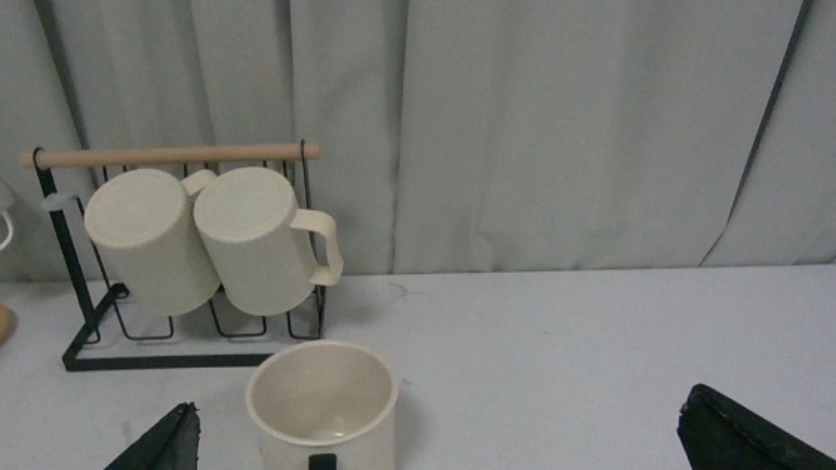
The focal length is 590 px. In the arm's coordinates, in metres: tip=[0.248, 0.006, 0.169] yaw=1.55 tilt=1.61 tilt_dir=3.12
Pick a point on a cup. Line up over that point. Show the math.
Cup: pixel (328, 424)
Spot straight below the gripper: below the picture
Offset right in the picture ≈ -0.046 m
Offset up in the picture ≈ 0.264 m
Picture right, in the arm's axes = (cos(yaw), sin(yaw)) = (cos(1.55), sin(1.55)) = (0.021, 1.000)
Picture up, in the arm's axes = (-sin(yaw), cos(yaw)) = (-1.000, 0.021)
Move = offset right · picture right + offset up · picture up = -0.046 · (0.021, 1.000) + 0.264 · (-1.000, 0.021) = (-0.265, -0.040) m
Goal = tip + move = (0.248, 0.006) + (-0.265, -0.040) = (-0.017, -0.034) m
Distance to move = √((-0.265)² + (-0.040)²) = 0.268 m
Lined up already (within 0.02 m)? 0.268 ≥ 0.02, so no
